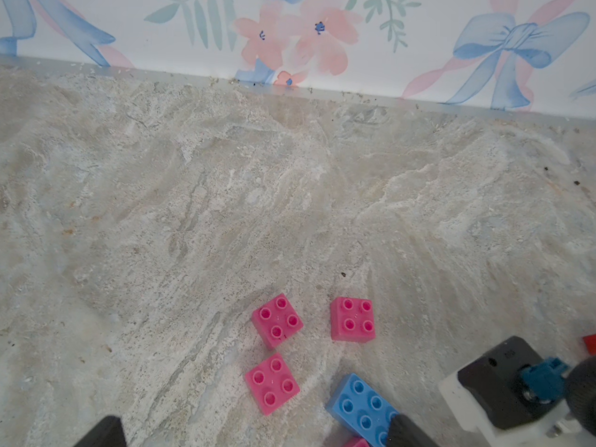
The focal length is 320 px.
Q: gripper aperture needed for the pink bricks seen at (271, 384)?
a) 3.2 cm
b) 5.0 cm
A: a
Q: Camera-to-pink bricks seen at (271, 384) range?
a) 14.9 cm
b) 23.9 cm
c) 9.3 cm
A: b
